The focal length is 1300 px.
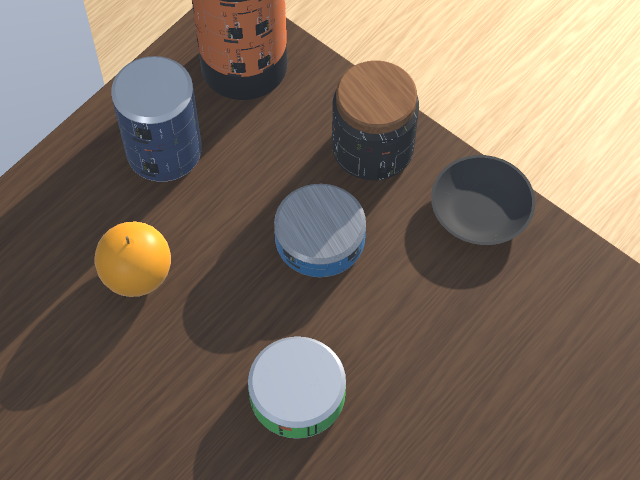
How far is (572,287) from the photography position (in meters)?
1.21

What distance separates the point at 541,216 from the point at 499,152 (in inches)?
39.08

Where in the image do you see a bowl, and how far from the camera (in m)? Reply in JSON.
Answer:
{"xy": [483, 200], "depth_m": 1.247}

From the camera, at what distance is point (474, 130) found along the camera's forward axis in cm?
224.4

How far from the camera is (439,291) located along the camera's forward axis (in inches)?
47.47

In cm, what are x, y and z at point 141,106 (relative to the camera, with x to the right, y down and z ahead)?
(-16.0, -12.0, 117.0)

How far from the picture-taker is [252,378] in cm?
112.7

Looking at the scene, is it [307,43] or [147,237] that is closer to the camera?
[147,237]

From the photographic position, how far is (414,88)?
1.20 meters

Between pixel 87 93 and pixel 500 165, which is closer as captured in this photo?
pixel 500 165

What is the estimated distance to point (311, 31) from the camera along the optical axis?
2.34 metres

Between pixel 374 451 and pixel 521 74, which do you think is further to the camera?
pixel 521 74

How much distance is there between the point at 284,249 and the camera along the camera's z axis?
3.911 ft

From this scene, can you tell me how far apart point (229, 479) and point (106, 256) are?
0.738 feet

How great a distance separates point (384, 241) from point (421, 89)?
109.3 centimetres

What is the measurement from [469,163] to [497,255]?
0.10m

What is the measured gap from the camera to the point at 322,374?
44.45 inches

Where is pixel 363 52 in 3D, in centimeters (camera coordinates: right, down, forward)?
(7.8, -33.4, 232.2)

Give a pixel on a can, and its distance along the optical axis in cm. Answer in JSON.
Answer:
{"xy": [297, 387], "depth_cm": 112.3}
